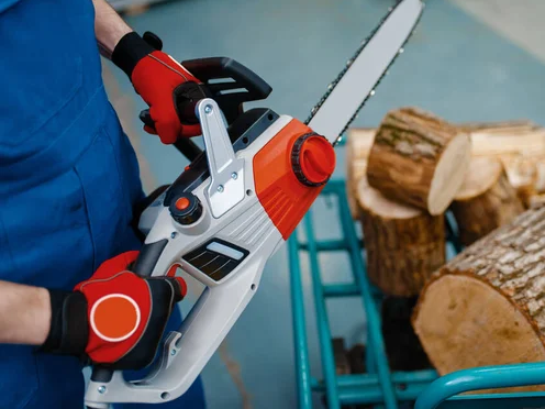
Question: Quick one: depth of the red and black glove at pixel (113, 316) in mm?
Answer: roughly 969 millimeters

Question: Who's closer to the camera, the white chainsaw housing at pixel (181, 240) or the chainsaw chain?
Answer: the white chainsaw housing

Question: What's the range from the camera to the glove cuff at pixel (67, 323) in mm?
Answer: roughly 948 millimeters

Question: Calculate the distance from the glove cuff at pixel (67, 323) to the chainsaw chain at pixel (351, 63). Report lengths in mm.
Answer: roughly 600 millimeters

